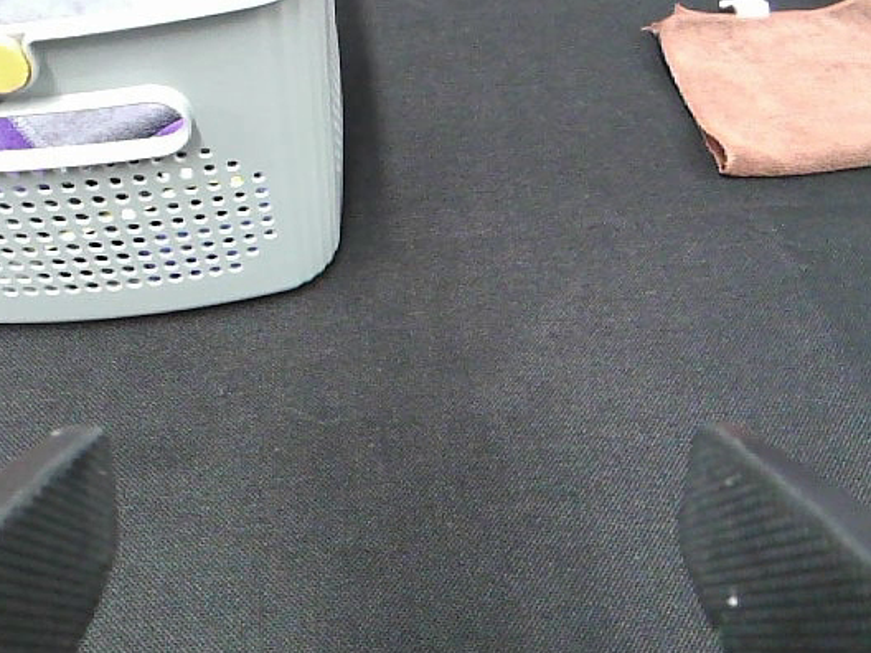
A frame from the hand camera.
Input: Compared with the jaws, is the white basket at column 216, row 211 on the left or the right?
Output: left
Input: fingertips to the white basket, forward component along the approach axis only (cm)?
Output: 25.5 centimeters
